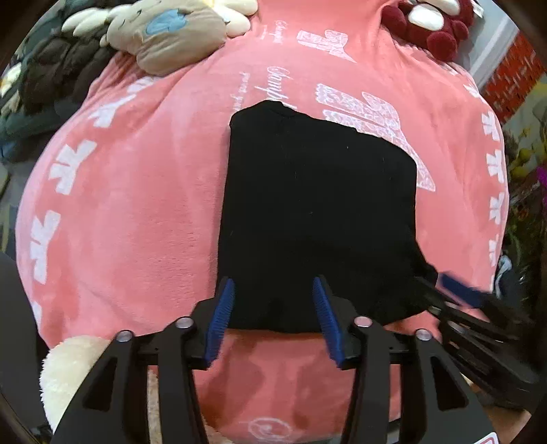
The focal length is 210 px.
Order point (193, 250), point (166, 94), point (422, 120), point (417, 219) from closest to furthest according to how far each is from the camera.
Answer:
point (193, 250) < point (417, 219) < point (166, 94) < point (422, 120)

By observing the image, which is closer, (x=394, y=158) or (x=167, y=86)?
(x=394, y=158)

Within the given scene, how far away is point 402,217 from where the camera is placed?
0.189m

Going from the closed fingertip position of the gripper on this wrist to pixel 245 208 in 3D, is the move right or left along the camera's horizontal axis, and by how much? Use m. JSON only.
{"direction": "left", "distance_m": 0.024}

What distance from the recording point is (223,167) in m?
0.230

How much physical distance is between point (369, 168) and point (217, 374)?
0.253m

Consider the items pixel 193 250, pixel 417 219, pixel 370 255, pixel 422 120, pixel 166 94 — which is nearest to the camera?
pixel 370 255

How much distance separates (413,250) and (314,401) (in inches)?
6.98

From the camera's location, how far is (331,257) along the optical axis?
166mm

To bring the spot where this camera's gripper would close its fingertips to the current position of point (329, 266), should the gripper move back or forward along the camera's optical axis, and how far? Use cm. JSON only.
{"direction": "forward", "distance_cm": 3.4}

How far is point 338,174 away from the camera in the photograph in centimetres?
19.0

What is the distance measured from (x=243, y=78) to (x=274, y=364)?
1.466 ft

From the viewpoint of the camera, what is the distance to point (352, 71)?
45.1 centimetres

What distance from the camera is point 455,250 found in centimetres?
24.0

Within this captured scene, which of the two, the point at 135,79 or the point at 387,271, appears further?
the point at 135,79

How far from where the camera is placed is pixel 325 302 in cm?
9.1

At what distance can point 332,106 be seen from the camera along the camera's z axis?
0.310m

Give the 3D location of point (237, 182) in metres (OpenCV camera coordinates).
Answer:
(-0.033, -0.041, 0.182)

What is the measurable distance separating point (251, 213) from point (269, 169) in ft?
0.148

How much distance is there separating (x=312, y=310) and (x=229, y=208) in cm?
10.8

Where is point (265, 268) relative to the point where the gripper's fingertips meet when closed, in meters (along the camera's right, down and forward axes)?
(-0.007, -0.005, 0.028)

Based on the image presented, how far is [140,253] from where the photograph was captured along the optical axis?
188 mm

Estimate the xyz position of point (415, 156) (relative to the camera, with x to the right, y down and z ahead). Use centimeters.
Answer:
(25.9, -13.4, 30.8)

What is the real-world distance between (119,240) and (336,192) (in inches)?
9.31

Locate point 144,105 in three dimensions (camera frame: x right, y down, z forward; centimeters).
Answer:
(-26.1, -25.0, 30.9)

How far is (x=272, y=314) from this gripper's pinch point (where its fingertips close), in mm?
37

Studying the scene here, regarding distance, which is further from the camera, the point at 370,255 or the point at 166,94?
the point at 166,94
